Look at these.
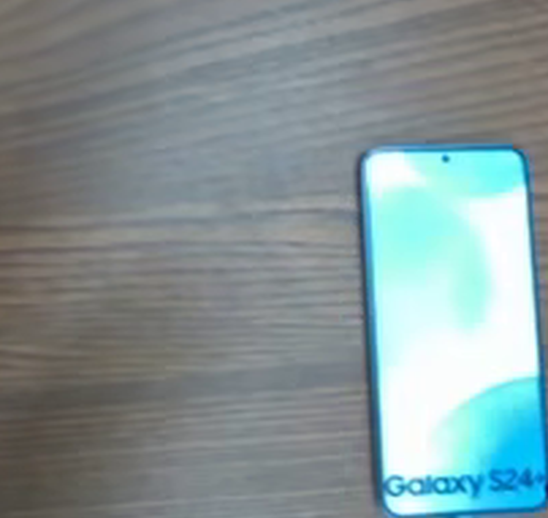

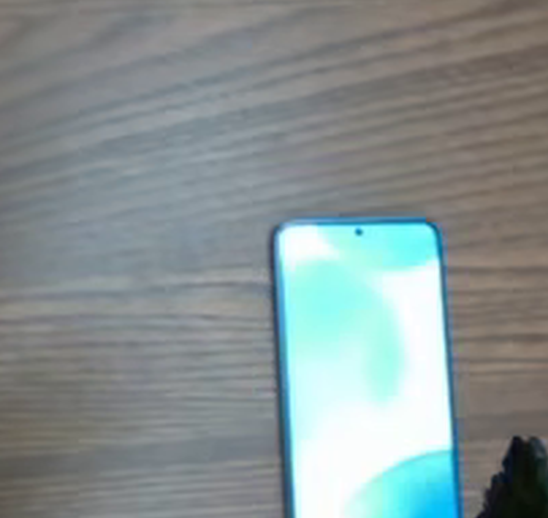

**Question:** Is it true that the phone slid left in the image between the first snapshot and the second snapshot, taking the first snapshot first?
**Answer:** yes

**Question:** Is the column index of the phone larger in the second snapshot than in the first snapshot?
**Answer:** no

